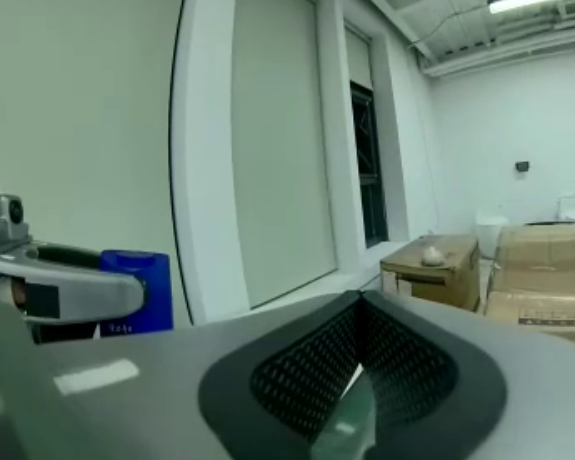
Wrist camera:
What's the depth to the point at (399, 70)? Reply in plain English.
Depth: 2.05 m.
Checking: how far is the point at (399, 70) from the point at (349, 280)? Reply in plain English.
About 2.12 m.
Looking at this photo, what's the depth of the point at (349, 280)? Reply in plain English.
About 1.57 m.
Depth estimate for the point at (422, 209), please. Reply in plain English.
2.32 m from the camera.
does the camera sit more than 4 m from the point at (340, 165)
No.
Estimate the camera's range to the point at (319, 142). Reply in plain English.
1.63 m or so.
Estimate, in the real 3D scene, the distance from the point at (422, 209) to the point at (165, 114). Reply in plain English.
Best guess: 2.31 m.
